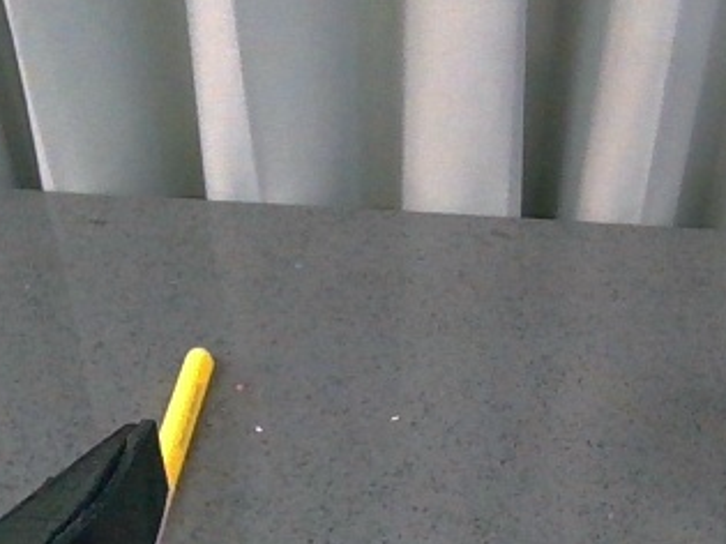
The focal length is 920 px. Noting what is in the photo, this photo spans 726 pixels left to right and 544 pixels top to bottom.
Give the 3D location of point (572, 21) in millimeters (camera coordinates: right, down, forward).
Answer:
(142, -169, 610)

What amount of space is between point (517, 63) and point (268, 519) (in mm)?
338

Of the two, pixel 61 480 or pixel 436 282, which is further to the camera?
pixel 436 282

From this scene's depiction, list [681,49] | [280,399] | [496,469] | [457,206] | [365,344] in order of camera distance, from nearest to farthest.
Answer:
[496,469], [280,399], [365,344], [681,49], [457,206]

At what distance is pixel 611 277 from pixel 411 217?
6.01 inches

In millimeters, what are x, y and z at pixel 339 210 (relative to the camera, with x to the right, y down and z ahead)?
(-16, -45, 677)

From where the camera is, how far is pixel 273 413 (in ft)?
1.584

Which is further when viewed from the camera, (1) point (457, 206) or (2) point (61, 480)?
(1) point (457, 206)

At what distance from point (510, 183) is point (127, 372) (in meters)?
0.293

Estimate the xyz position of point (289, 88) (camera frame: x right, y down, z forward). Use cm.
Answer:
(-4.9, -12.5, 63.2)

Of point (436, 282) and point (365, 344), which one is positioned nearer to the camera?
point (365, 344)

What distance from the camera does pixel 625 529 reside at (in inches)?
16.14

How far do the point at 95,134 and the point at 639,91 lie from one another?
0.381m

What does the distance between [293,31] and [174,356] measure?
0.231 meters

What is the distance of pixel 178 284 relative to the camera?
0.590m

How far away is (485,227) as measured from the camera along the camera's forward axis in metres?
0.657

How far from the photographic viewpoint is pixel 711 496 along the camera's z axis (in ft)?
1.395

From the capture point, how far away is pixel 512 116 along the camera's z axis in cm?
61.9

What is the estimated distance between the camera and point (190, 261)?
616mm

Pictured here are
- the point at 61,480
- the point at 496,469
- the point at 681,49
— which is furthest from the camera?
the point at 681,49

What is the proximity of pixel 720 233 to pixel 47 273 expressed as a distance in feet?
1.514

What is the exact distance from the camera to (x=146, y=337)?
54.1 centimetres

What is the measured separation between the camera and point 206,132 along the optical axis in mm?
664
